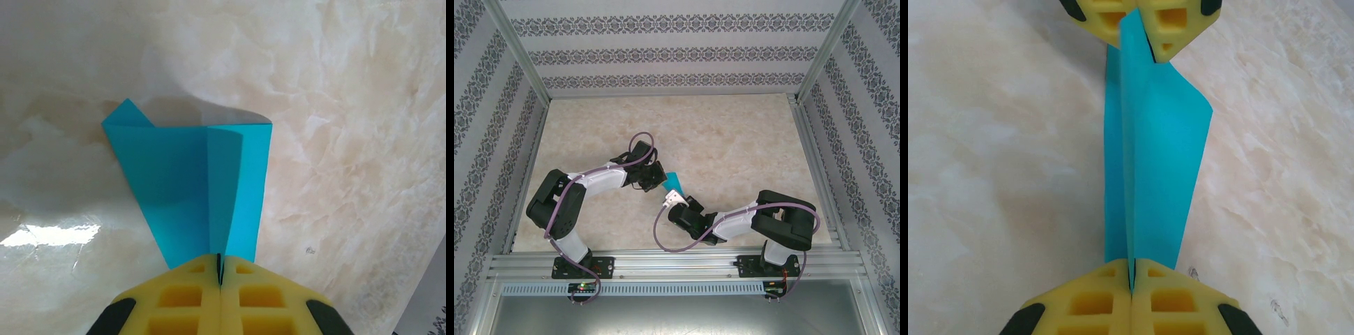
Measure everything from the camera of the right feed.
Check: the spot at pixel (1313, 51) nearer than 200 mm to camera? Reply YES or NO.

NO

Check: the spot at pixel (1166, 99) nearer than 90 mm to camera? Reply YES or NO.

NO

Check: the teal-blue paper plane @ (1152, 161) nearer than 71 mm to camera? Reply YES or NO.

NO

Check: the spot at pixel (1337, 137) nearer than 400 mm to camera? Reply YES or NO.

YES

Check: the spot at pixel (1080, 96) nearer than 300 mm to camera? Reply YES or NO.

YES

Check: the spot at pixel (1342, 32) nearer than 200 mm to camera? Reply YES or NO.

NO

